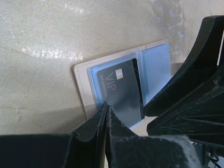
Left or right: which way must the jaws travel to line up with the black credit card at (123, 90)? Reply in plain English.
For the black credit card at (123, 90), it's right.
